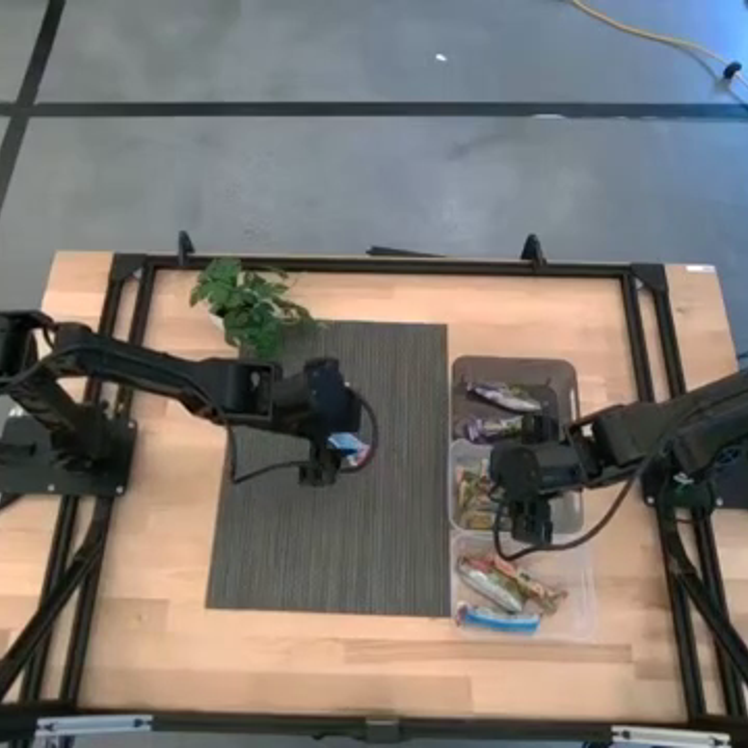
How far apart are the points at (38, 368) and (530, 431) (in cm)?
61.1
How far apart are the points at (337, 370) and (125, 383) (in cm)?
30.4
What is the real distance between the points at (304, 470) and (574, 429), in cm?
36.4
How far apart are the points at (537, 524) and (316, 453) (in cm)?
30.8
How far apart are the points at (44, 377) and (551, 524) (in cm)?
63.5
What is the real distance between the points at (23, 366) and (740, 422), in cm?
85.7
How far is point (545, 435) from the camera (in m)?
0.914
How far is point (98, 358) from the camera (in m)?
0.698
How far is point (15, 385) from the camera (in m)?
0.677
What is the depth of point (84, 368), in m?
0.687
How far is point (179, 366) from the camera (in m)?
0.758
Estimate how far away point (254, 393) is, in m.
0.842
